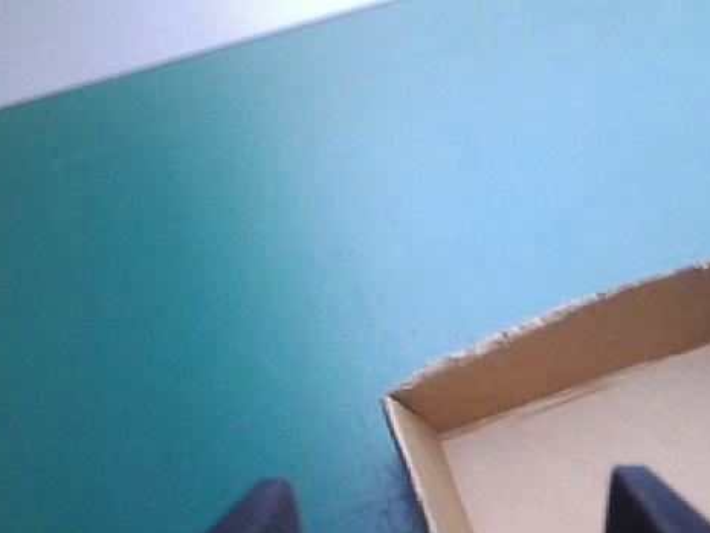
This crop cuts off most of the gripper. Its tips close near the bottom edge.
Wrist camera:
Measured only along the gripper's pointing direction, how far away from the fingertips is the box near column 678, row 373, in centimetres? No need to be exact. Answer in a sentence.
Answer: Projected onto the approach axis, the distance from the fingertips to the box near column 678, row 373 comes to 29 cm.
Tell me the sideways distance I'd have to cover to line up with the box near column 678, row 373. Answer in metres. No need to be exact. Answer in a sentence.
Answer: The lateral move that lines the hand up with the box near column 678, row 373 is 0.13 m right.
